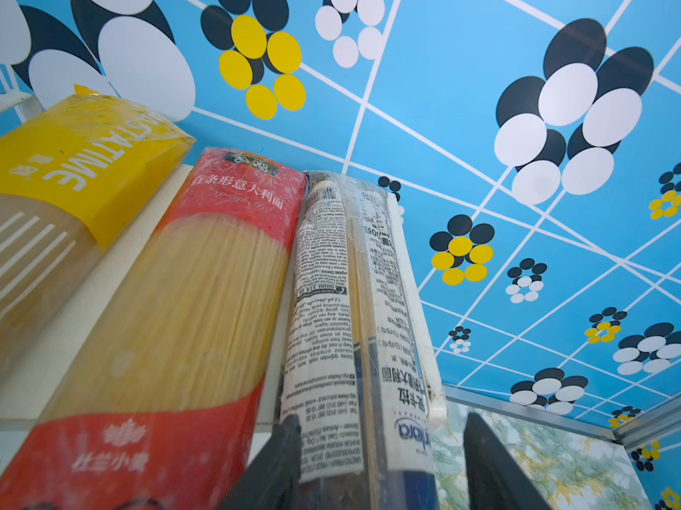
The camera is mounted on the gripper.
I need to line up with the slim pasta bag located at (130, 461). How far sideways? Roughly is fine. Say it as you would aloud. left eight centimetres
